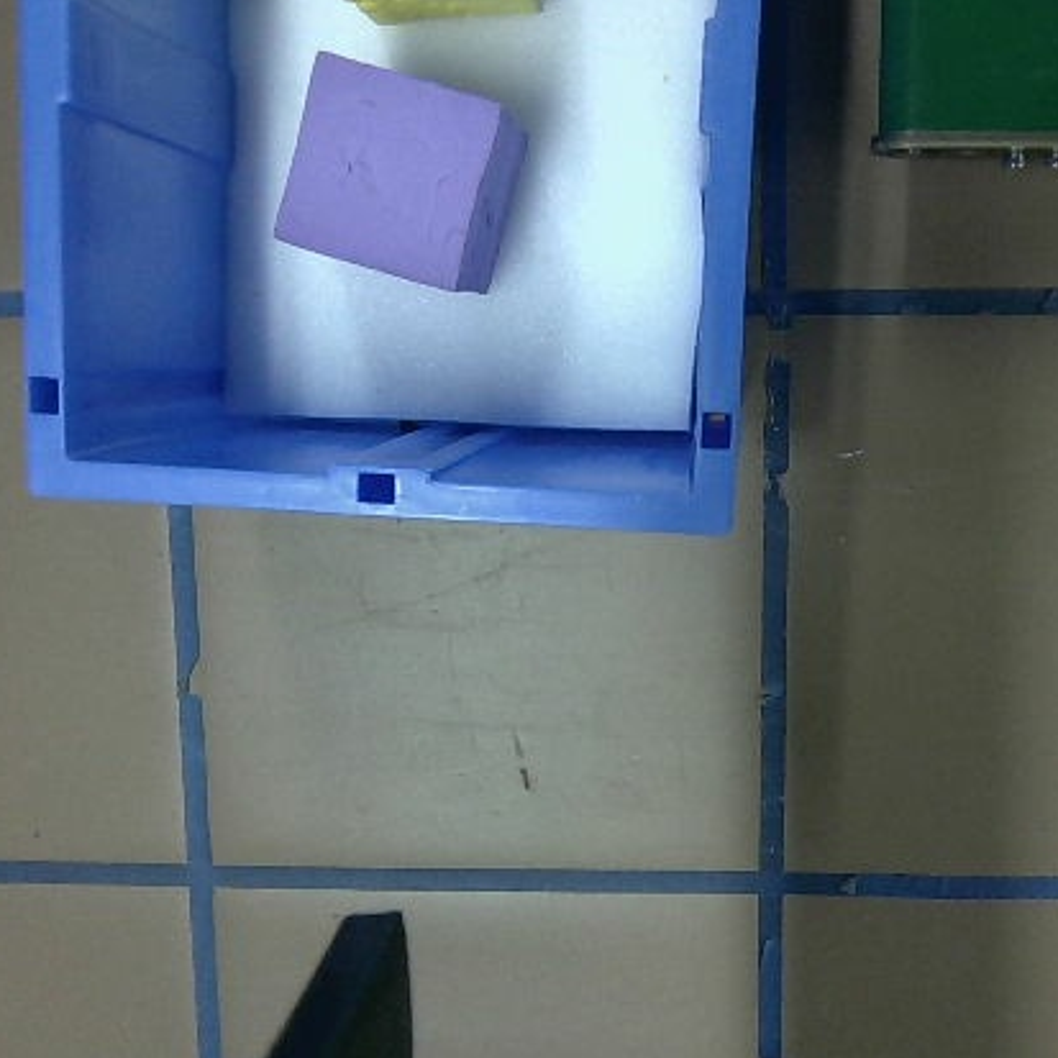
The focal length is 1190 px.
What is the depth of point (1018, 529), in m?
0.470
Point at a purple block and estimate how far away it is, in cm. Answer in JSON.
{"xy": [403, 170], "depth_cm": 37.7}
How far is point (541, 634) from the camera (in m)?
0.486
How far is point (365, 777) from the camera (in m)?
0.499
